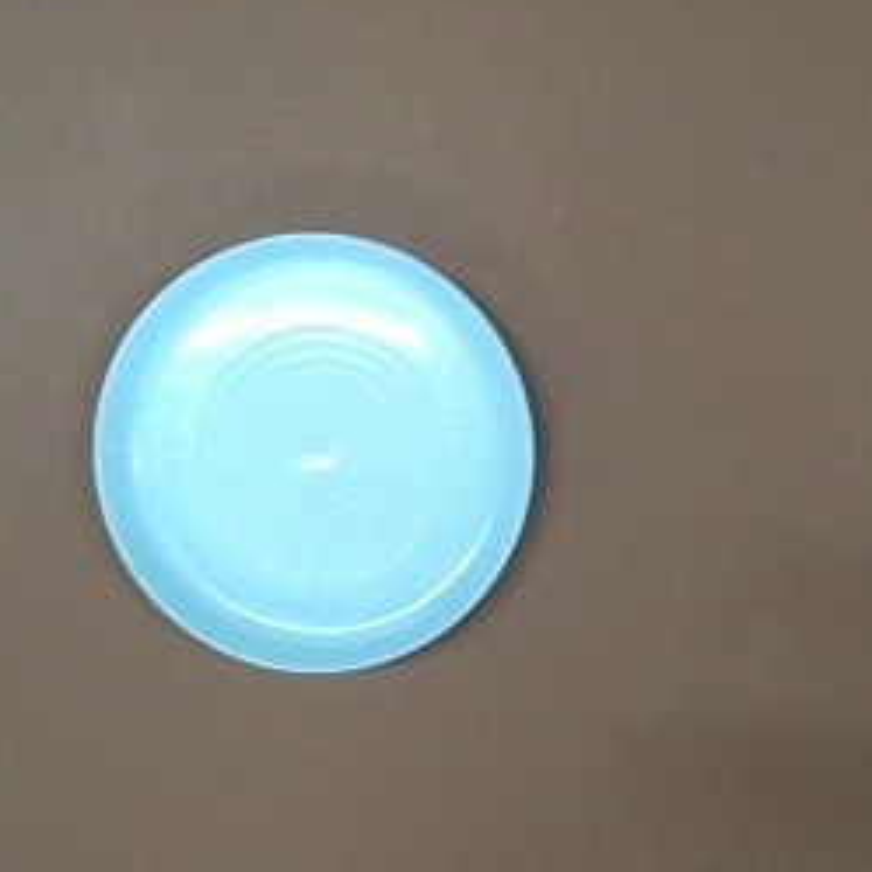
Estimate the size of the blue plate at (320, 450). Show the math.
Real size ~ 18.6 cm
Edges: (96, 453), (534, 453)
Apparent size = 534 - 96 = 438 px
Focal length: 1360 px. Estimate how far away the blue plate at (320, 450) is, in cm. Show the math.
Depth = focal length * real size / apparent size = 1360 * 18.6 / 438 = 57.8 cm
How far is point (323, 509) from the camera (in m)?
0.59
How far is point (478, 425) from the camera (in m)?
0.58
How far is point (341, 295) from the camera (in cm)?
57.6
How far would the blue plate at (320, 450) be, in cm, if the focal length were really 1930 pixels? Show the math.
Depth = focal length * real size / apparent size = 1930 * 18.6 / 438 = 82.0 cm
